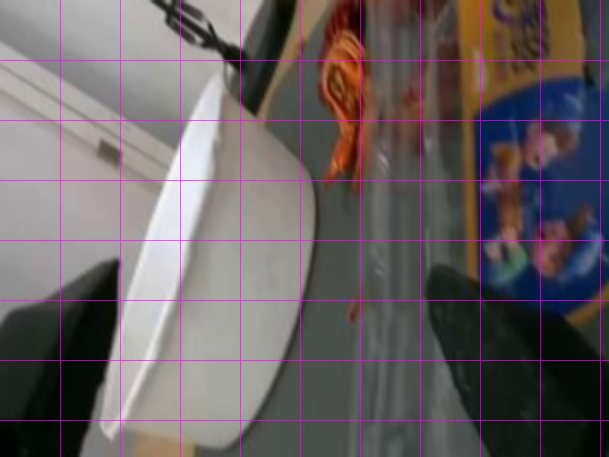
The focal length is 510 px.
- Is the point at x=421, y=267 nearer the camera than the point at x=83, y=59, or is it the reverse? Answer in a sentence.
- It looks like the point at x=421, y=267 is nearer.
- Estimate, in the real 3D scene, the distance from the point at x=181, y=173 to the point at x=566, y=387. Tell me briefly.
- Best guess: 434 mm.
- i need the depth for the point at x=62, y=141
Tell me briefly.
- 881 mm from the camera.
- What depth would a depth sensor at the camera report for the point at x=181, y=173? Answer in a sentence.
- Its depth is about 492 mm.
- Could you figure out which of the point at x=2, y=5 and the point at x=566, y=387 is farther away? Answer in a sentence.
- The point at x=2, y=5 is farther.
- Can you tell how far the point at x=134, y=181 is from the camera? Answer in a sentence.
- The point at x=134, y=181 sits about 937 mm away.
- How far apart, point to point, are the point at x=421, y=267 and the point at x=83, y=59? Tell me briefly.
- About 962 mm apart.
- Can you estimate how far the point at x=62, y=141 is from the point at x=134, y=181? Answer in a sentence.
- It comes to 137 mm.
